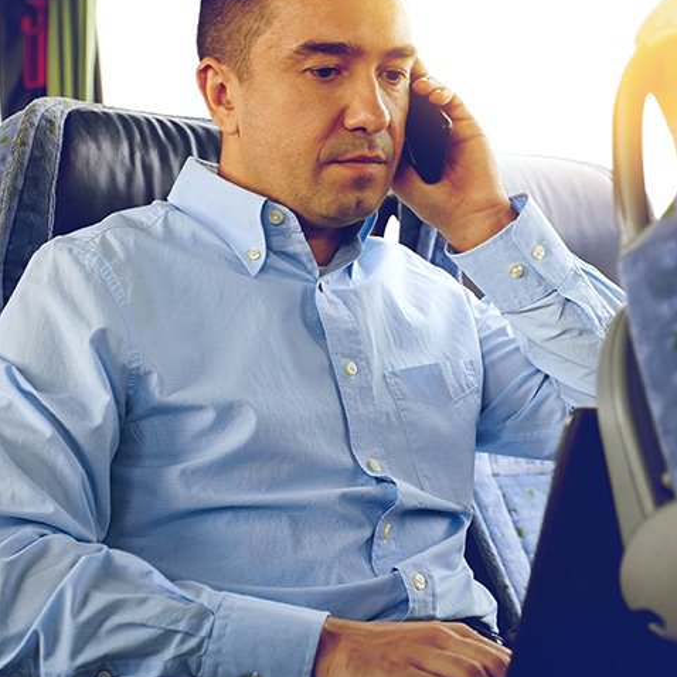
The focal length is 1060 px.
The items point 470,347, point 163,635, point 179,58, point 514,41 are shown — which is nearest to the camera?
point 163,635

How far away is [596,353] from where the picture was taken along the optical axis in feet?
3.83

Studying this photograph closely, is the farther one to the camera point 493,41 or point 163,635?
point 493,41

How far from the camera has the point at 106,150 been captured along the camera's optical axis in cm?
125

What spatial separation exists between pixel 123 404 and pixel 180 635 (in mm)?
247

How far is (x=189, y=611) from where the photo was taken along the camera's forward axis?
893 mm

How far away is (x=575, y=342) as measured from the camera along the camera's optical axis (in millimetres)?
1174

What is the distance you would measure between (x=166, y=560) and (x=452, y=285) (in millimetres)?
551

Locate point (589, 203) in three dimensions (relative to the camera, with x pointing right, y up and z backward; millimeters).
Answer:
(408, 219, -1696)

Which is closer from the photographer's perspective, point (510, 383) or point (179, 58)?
point (510, 383)

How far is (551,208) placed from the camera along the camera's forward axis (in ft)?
5.31

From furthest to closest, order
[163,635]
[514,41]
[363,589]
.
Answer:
[514,41], [363,589], [163,635]

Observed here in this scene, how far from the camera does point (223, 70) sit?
1.24 m

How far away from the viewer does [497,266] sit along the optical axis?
1.18 m

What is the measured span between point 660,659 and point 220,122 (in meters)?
0.93

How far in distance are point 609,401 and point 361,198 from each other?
0.73m

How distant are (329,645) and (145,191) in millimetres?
613

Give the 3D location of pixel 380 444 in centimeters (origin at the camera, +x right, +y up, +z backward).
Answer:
(5, -11, -115)

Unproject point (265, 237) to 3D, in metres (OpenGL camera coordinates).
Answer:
(-0.08, 0.11, -1.18)

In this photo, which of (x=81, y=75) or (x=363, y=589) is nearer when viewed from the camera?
(x=363, y=589)

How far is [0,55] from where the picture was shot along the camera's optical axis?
10.4 feet

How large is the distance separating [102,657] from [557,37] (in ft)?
4.24

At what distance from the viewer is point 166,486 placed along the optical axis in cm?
105
